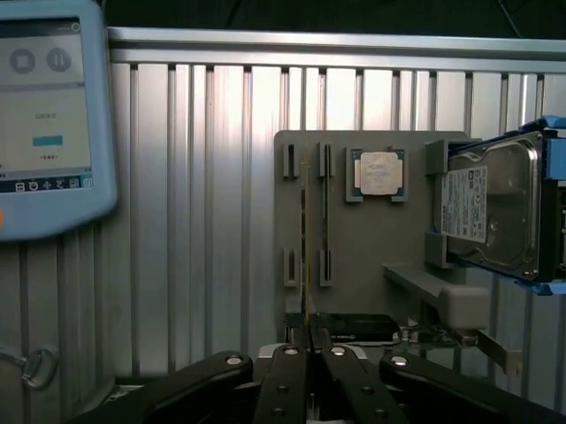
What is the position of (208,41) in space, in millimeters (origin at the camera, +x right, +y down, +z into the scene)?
(-78, -185, 364)

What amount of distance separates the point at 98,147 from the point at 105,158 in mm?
12

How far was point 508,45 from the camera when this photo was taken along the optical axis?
1.224 feet

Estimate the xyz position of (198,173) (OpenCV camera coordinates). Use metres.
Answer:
(-0.089, -0.046, 0.371)

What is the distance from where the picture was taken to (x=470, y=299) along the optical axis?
237 mm

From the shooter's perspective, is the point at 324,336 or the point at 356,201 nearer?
the point at 324,336

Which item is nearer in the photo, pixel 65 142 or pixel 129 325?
pixel 65 142

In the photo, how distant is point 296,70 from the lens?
370 mm

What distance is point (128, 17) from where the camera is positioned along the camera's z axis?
3.890 feet

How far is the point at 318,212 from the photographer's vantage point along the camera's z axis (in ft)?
1.20

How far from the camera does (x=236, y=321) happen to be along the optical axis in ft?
1.24

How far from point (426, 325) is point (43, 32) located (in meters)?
0.48

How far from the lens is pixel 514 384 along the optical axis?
392 mm

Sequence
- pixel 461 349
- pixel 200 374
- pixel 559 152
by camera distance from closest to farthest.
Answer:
pixel 200 374
pixel 559 152
pixel 461 349

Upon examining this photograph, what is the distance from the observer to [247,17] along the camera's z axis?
1186mm

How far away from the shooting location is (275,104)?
0.37 meters

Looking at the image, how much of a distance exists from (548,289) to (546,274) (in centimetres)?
1.1

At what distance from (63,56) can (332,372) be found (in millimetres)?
383

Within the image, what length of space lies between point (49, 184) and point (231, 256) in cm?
19.0

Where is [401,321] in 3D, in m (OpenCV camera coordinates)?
(0.129, 0.114, 0.374)

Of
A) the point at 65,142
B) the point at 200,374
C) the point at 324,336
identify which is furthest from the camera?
the point at 65,142

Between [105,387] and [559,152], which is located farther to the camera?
[105,387]
